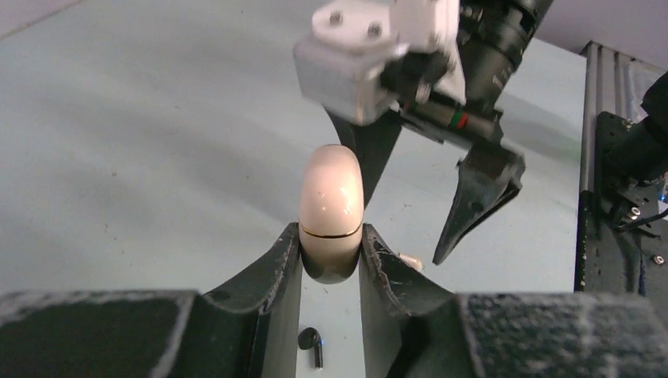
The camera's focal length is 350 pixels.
> How far apart are the point at (527, 85) and the point at (147, 171) in real space, point to point, in centimetres?
53.3
> In three-dimensional space, how far apart are the point at (300, 249) and the point at (563, 102), in centimetres?
55.0
> How far is it from the point at (532, 94) over to the point at (636, 243), in centimetres?
24.8
> How far into the scene is the point at (300, 249), counting from the camera, in centimetres?
12.1
> Nearer to camera: the point at (563, 102), or the point at (147, 171)?
point at (147, 171)
